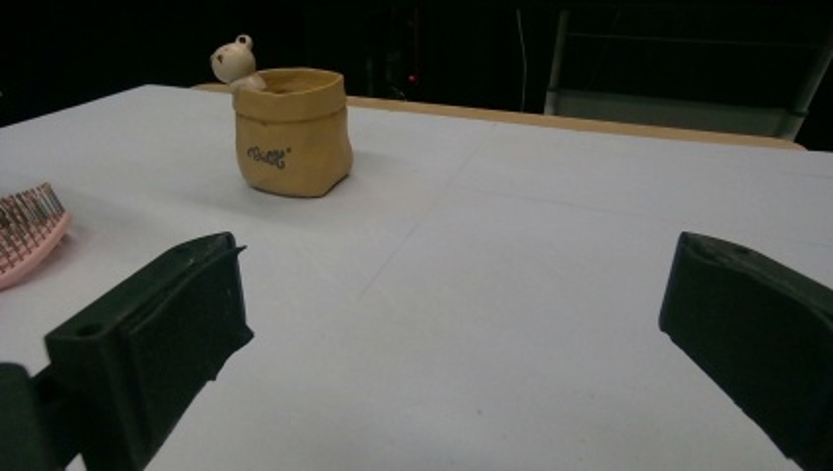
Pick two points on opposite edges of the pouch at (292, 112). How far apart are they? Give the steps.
Real size ≈ 8.2 cm
Edge pixels: (235, 128), (347, 98)
Size in pixels = √((347 − 235)² + (128 − 98)²) = 116 px
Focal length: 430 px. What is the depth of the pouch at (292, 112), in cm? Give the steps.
Depth = focal length × real size / size in pixels = 430 × 8.2 / 116 = 30.4 cm
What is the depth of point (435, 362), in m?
0.185
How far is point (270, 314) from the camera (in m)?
0.212
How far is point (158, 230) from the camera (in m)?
0.282
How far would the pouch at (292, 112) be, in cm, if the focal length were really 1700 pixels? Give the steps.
Depth = focal length × real size / size in pixels = 1700 × 8.2 / 116 = 120.2 cm
